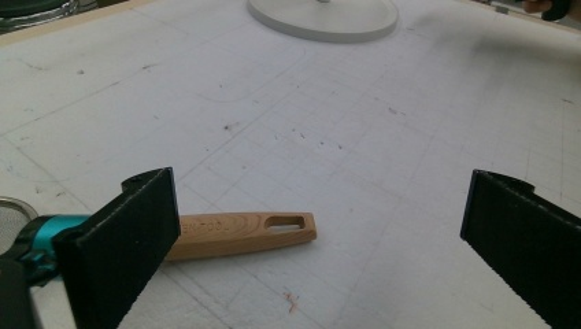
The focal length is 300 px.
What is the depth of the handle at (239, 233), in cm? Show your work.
Physical size ≈ 2.1 cm
Edge pixels: (237, 213), (241, 254)
Apparent size = sqrt((241 - 237)^2 + (254 - 213)^2) = 41 px
Depth = focal length * physical size / apparent size = 300 * 2.1 / 41 = 15.4 cm
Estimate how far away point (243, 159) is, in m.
0.209
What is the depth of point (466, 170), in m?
0.223
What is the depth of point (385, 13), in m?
0.406
